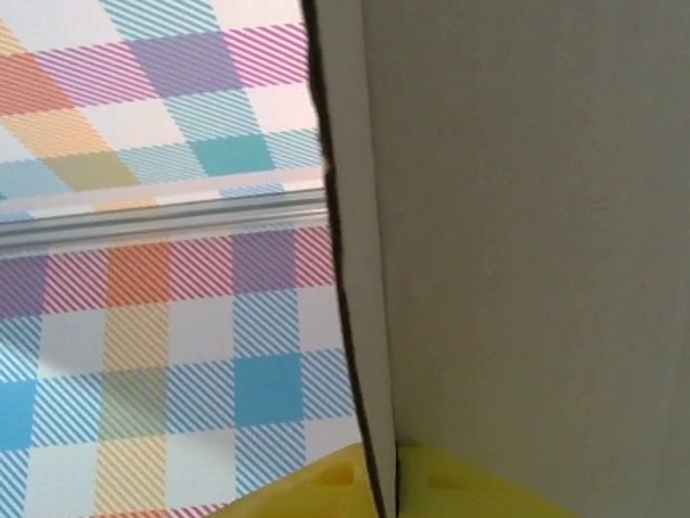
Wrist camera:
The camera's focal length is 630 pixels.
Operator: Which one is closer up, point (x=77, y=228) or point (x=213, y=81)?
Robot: point (x=213, y=81)
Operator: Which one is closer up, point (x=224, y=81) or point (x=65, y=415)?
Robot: point (x=224, y=81)
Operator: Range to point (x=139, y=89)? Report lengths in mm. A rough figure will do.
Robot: 631 mm
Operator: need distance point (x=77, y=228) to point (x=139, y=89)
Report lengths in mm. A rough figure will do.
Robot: 324 mm
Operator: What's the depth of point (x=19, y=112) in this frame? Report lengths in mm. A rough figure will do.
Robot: 651 mm
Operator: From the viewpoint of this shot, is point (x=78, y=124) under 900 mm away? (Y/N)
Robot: Y
